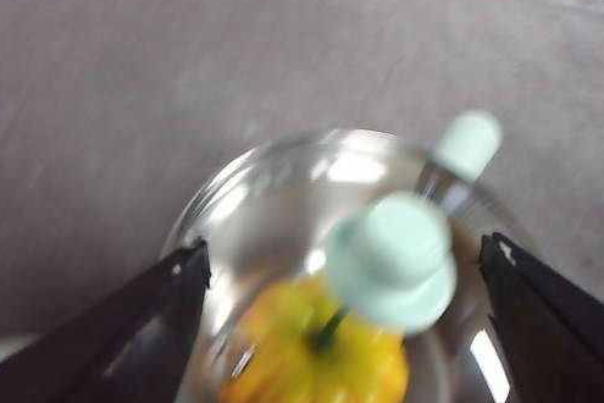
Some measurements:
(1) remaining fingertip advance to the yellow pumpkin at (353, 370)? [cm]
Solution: Approximately 7.1 centimeters.
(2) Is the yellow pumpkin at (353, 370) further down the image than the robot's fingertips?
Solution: Yes.
